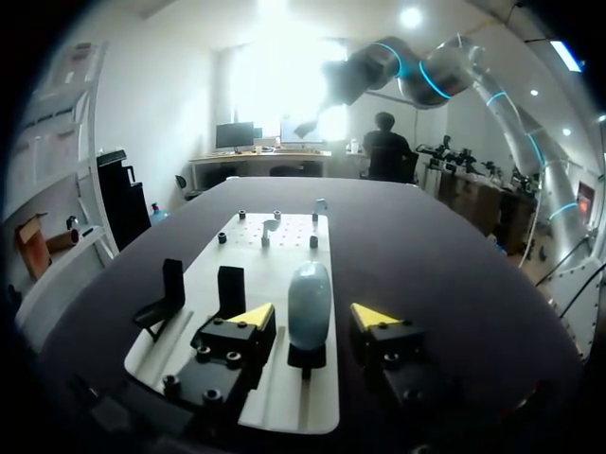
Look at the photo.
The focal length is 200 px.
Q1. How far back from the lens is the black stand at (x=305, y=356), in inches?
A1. 3.7 inches

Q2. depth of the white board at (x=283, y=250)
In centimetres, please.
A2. 23.3 centimetres

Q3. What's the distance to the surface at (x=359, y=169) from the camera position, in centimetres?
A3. 234.5 centimetres

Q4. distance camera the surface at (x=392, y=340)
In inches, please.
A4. 2.6 inches

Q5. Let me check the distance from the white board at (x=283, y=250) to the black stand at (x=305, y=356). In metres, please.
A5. 0.150 metres

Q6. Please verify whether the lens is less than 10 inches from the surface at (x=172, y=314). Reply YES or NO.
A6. YES

